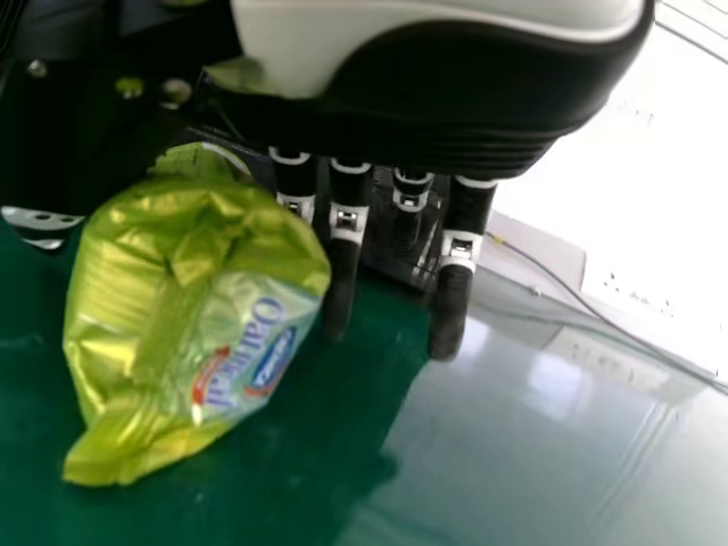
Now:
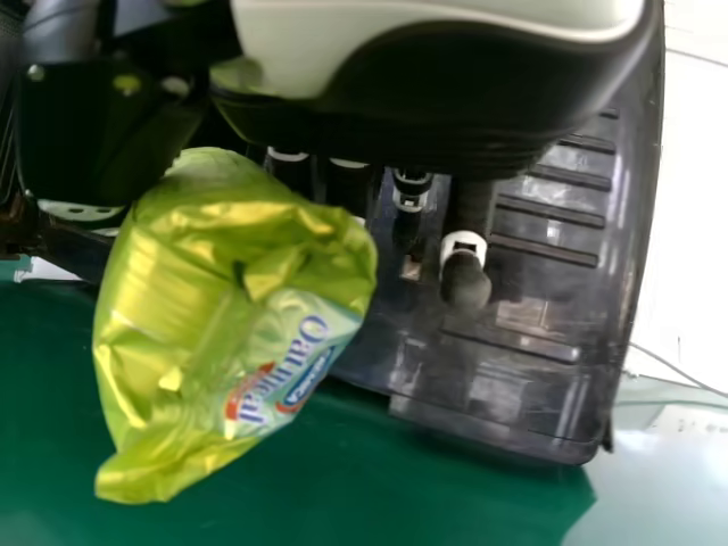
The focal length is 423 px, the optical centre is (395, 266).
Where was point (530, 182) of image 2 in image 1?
hidden
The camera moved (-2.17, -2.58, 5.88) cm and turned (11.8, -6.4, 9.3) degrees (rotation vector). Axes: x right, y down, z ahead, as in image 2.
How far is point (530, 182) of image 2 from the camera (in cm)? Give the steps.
Same point in image 1: hidden, so can't triangulate
Depth ≈ 16.8 cm
